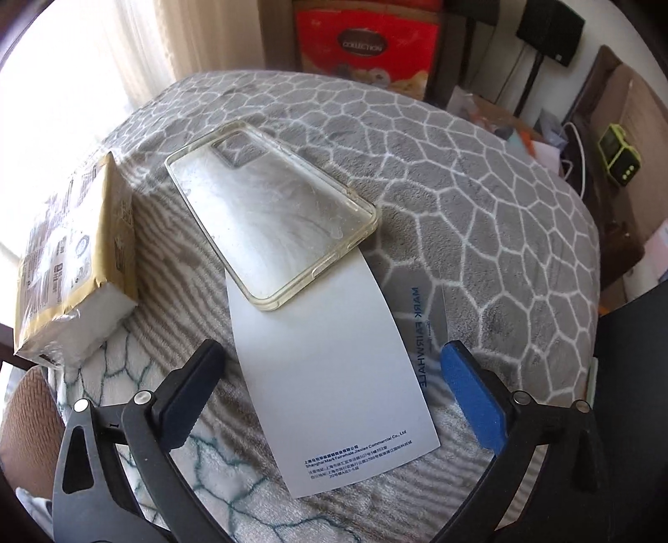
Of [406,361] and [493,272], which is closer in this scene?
[406,361]

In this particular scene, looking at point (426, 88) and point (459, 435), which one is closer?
point (459, 435)

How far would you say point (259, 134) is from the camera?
0.18m

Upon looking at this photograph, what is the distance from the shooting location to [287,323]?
114 mm

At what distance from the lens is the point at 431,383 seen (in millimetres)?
102

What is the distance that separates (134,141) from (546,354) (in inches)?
16.52

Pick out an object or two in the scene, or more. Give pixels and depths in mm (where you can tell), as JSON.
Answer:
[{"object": "clear phone case", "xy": [271, 217]}, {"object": "tissue pack", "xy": [71, 267]}, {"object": "white printed card", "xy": [334, 376], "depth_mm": 103}, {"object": "grey patterned blanket", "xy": [480, 175], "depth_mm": 165}]

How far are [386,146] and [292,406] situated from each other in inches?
7.00

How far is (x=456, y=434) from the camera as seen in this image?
90mm

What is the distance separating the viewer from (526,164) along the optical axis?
17.8cm

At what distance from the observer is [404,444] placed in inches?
3.49

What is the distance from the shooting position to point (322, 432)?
92mm

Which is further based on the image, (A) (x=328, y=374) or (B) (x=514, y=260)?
(B) (x=514, y=260)

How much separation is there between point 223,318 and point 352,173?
0.12 metres

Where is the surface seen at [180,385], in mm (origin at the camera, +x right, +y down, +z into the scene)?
(-53, 41, 72)

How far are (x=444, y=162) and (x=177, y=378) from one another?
20.7 cm

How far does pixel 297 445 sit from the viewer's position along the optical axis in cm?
8.9

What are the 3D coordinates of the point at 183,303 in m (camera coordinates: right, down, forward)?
(-0.078, 0.018, 0.119)
